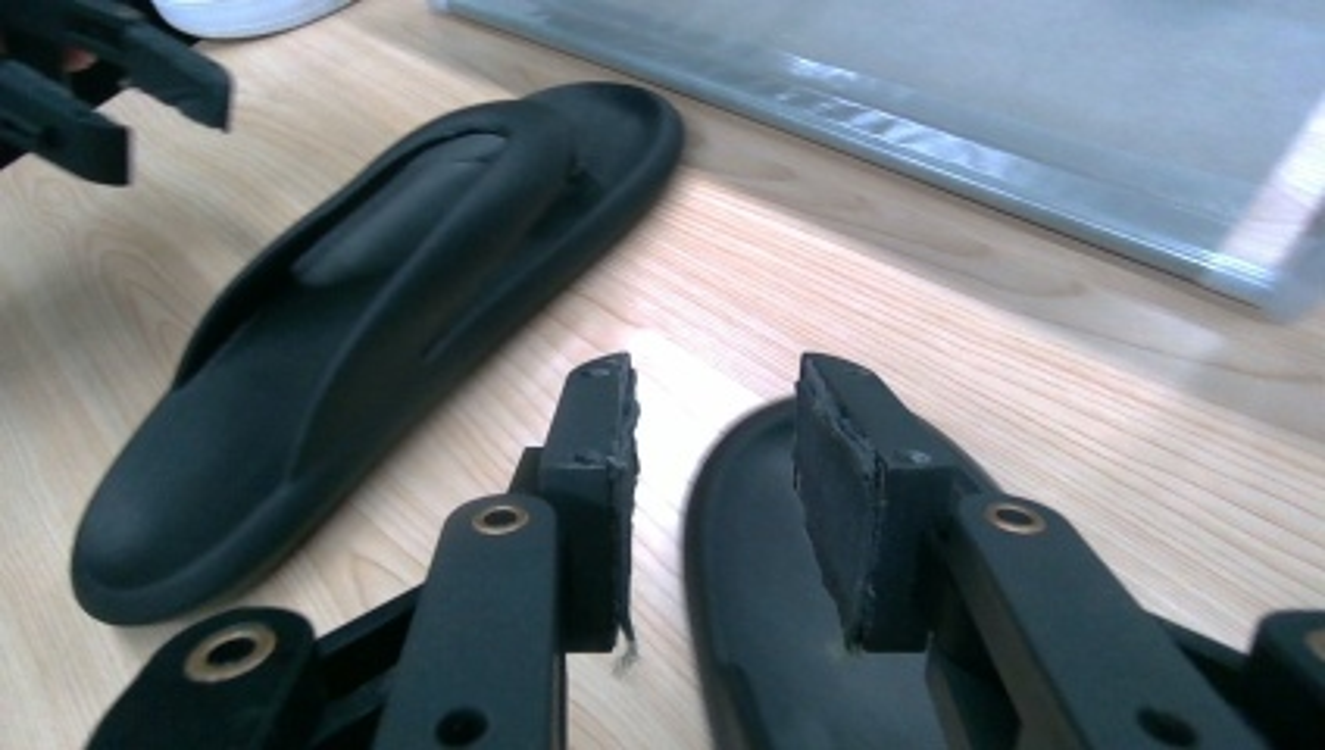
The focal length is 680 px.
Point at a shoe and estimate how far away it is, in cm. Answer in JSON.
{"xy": [367, 314], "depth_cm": 21.8}
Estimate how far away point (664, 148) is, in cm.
28.5
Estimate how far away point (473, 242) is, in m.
0.230
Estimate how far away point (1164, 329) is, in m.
0.212
